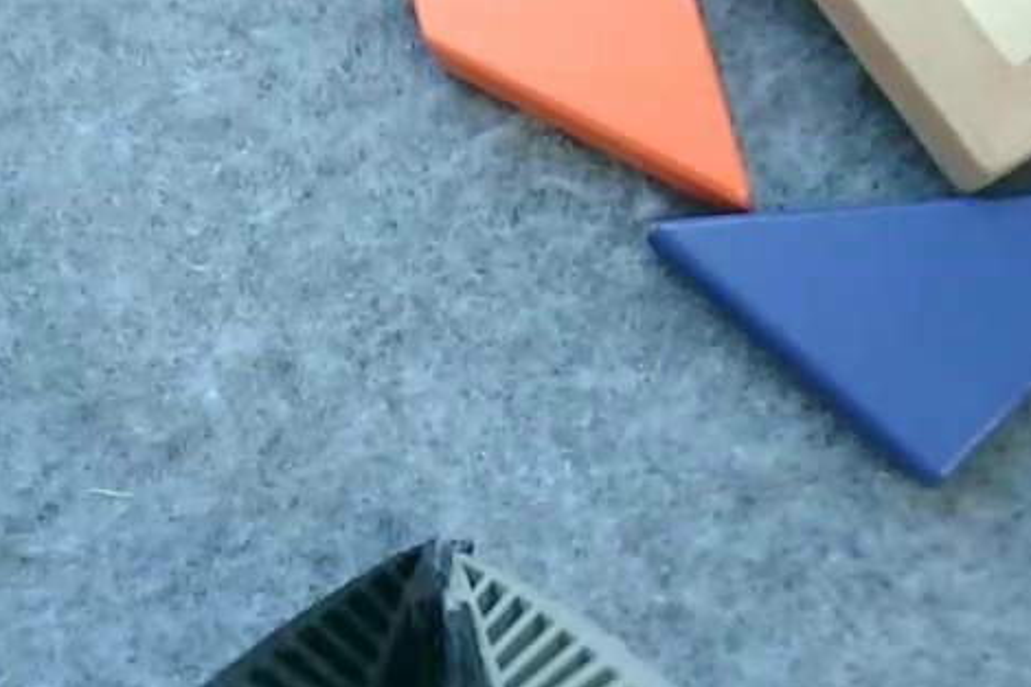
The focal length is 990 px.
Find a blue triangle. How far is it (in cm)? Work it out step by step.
Position in the image: (926, 317)
Edges: (917, 206), (937, 482)
Size in the image = sqrt((937 - 917)**2 + (482 - 206)**2) = 277 px
True size ~ 3.4 cm
Distance from the camera = focal length * true size / size in the image = 990 * 3.4 / 277 = 12.2 cm
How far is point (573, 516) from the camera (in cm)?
13.4
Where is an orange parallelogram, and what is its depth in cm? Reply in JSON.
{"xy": [564, 12], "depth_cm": 13.0}
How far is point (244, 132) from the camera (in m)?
0.147
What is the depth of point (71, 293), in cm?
14.9
